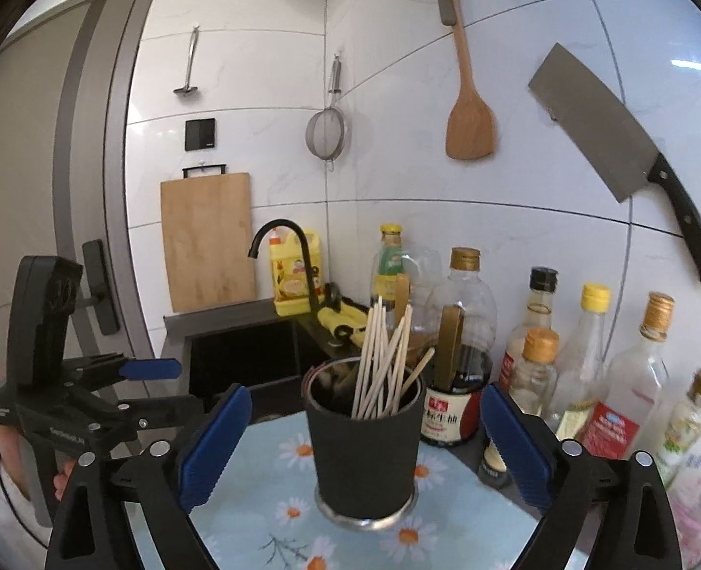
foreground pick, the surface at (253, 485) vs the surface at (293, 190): The surface at (253, 485).
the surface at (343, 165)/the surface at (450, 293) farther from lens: The surface at (343, 165).
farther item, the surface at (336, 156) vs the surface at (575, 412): The surface at (336, 156).
